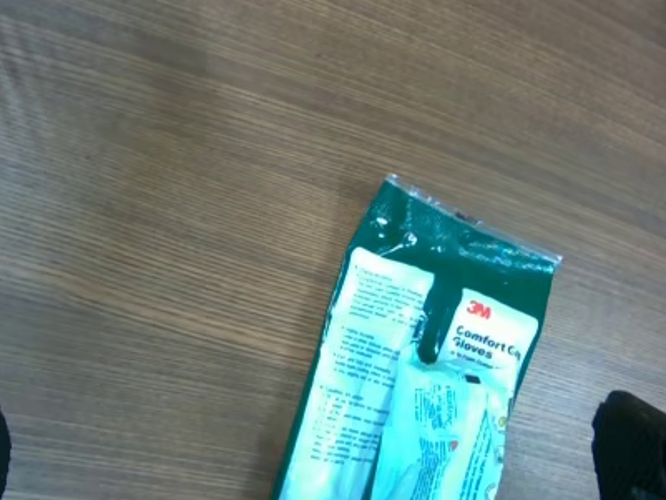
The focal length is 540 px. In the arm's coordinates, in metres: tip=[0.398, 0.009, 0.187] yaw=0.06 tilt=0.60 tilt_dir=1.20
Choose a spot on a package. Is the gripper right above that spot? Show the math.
Package: at (442, 284)
Spot straight below the gripper: (209, 327)
Error right in the image ≈ 0.133 m
Error up in the image ≈ 0.023 m
Image right, in the arm's axes = (cos(yaw), sin(yaw)) = (cos(0.06), sin(0.06)) = (0.998, 0.060)
Image up, in the arm's axes = (-sin(yaw), cos(yaw)) = (-0.060, 0.998)
Move = error right × image right + error up × image up = 0.133 × (0.998, 0.060) + 0.023 × (-0.060, 0.998) = (0.131, 0.031) m
Goal = tip + move = (0.398, 0.009) + (0.131, 0.031) = (0.529, 0.040) m
Length of the move = √(0.131² + 0.031²) = 0.135 m
Lined up (within 0.02 m)? 0.135 ≥ 0.02, so no
